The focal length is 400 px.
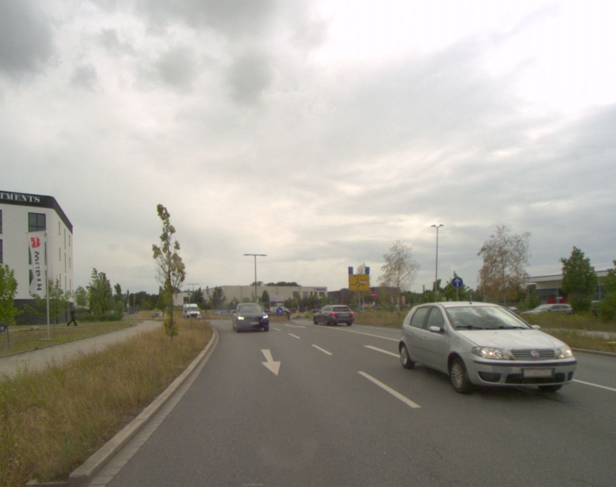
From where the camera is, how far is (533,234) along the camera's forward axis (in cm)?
2767

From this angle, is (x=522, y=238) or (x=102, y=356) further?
(x=522, y=238)

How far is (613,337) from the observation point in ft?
53.6

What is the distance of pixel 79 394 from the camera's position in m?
6.89

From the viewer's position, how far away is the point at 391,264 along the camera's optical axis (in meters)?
42.1

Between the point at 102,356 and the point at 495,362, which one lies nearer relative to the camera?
the point at 495,362

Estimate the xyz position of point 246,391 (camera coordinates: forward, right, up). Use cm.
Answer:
(717, -121, -283)

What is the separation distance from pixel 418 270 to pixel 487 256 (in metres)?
13.3

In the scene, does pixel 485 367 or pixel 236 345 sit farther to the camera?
pixel 236 345

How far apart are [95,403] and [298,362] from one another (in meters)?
6.14

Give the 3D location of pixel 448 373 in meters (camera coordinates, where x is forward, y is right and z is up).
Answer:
(6.62, 2.34, -2.20)

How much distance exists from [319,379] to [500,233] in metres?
23.5

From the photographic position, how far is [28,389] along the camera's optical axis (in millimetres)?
6189

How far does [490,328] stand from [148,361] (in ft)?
27.8

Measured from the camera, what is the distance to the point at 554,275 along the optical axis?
70.4 metres

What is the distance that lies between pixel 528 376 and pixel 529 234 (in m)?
25.2

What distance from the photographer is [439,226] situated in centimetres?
4657

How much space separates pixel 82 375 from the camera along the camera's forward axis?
27.1ft

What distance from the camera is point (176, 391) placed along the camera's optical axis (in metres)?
6.83

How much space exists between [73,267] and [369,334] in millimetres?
52538

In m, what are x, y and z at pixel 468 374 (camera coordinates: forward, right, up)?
(5.91, 2.38, -1.97)

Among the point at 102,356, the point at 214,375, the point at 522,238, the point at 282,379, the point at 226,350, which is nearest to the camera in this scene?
the point at 282,379

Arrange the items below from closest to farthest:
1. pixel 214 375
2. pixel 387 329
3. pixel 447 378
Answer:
1. pixel 447 378
2. pixel 214 375
3. pixel 387 329
